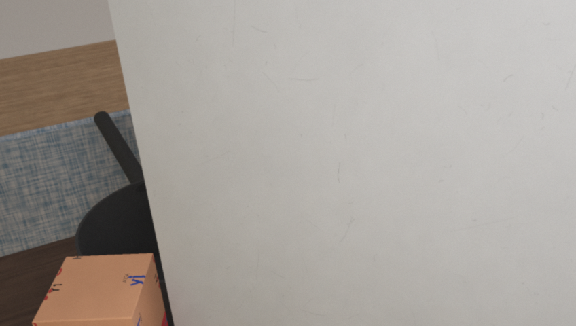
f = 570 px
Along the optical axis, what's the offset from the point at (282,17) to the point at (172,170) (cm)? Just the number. 9.0
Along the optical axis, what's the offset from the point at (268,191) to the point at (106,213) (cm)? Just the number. 32.8
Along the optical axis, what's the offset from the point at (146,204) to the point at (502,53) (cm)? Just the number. -46.6
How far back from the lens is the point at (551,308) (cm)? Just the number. 26.8
